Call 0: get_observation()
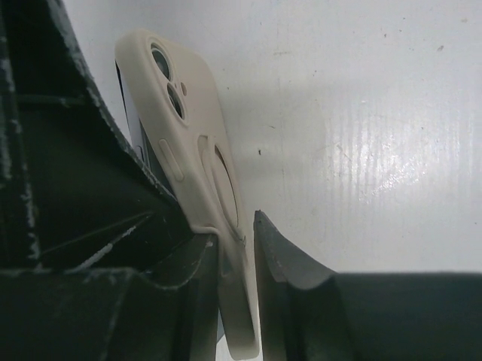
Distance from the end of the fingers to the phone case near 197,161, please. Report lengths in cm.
4.2 cm

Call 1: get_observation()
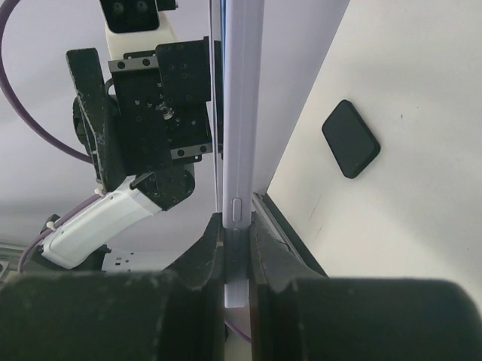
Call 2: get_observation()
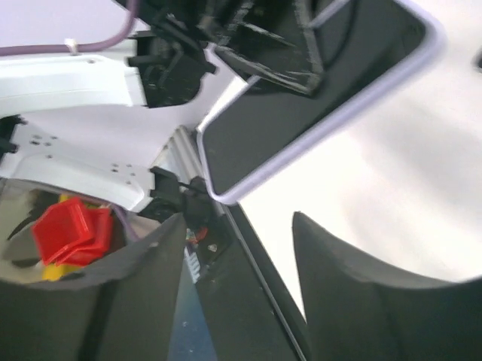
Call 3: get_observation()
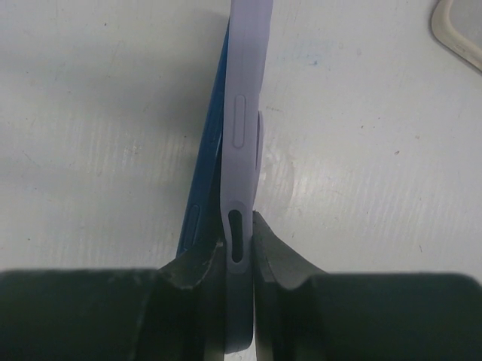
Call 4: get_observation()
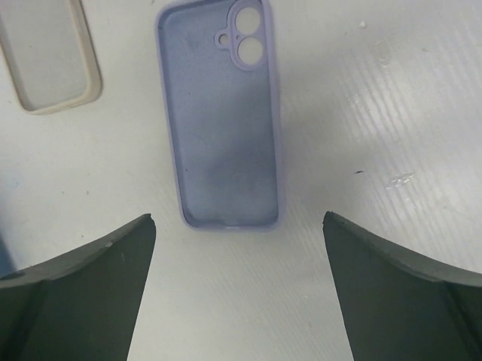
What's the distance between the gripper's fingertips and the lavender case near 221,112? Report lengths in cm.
8.0 cm

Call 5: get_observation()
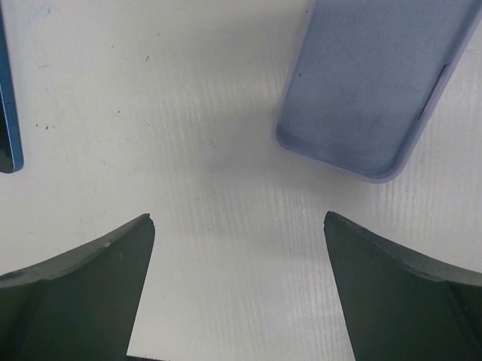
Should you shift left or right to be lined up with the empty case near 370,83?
right

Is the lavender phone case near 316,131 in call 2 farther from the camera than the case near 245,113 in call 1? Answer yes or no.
yes

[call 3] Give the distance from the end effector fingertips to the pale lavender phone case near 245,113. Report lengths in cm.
6.3 cm

